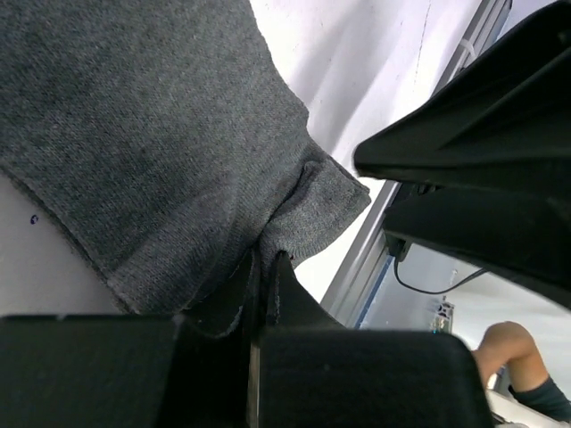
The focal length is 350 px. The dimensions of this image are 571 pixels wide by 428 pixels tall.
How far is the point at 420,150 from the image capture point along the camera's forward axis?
113 mm

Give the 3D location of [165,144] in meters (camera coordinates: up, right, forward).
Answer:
(0.020, -0.033, 0.097)

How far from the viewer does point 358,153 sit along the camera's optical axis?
0.133 m

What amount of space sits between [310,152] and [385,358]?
0.127 meters

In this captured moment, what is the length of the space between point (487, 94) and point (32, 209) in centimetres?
13.6

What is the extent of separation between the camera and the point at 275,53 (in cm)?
13.1

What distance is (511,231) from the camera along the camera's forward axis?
126mm

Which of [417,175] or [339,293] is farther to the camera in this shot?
[339,293]

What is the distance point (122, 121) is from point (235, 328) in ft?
0.188

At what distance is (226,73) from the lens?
10.8 cm

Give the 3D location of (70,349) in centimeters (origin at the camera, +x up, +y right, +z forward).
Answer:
(-1.2, -2.0, 3.1)

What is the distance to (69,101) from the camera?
7.6 cm

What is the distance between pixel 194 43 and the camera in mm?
98

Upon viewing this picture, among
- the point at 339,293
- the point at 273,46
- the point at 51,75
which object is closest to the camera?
the point at 51,75

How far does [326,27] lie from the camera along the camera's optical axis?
0.151 m

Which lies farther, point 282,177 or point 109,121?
point 282,177

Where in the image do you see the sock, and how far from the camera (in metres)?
(152,134), 0.093 metres

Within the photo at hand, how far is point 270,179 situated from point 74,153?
7.1 centimetres
